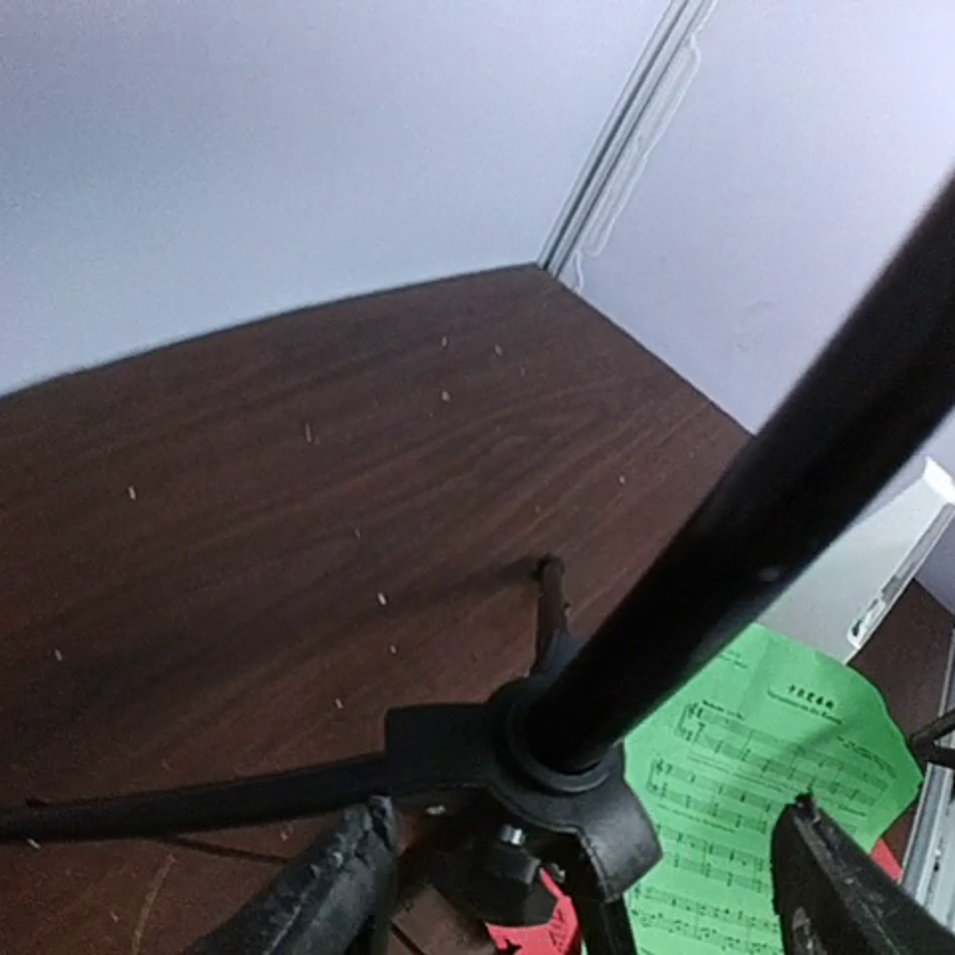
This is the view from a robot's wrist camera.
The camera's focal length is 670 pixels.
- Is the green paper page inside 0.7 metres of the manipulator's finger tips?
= yes
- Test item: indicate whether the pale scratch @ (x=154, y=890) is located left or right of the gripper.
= left
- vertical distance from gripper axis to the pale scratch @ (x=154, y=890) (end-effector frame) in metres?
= 0.171 down
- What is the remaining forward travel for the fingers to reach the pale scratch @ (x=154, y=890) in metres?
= 0.064
